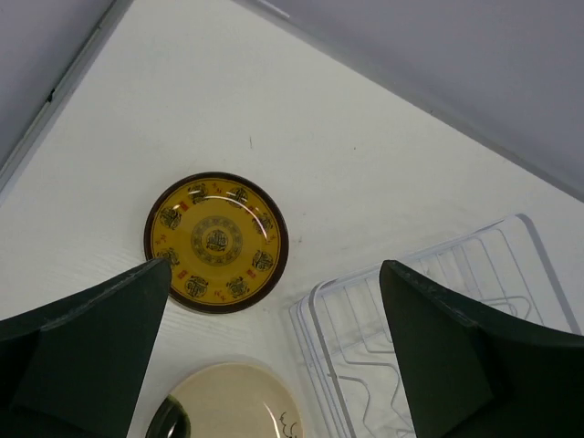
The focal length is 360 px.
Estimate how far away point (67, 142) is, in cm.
35.9
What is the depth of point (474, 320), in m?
0.082
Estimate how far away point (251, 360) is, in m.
0.364
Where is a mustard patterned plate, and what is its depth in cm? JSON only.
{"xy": [216, 241], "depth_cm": 38.2}
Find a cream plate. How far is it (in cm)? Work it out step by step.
Position in the image: (229, 401)
Edge pixels: (165, 400), (293, 400)
Apparent size = 293 - 165 = 128 px
Actual size ≈ 12.5 cm
Depth = focal length · actual size / apparent size = 360 · 12.5 / 128 = 35.2 cm
